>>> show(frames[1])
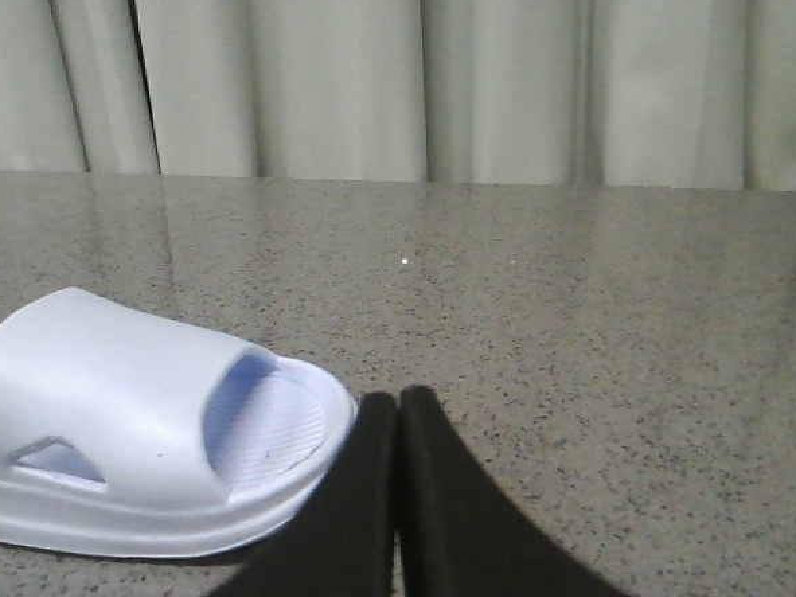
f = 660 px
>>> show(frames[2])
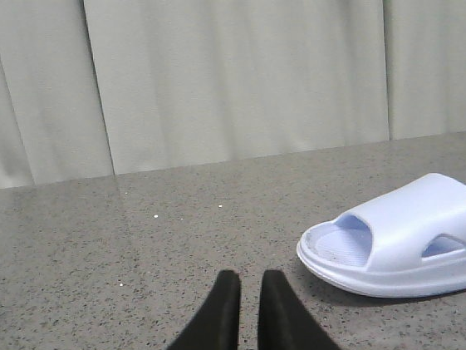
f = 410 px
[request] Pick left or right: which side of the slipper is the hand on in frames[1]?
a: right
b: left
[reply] a: right
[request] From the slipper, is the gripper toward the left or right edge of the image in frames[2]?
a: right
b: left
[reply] b: left
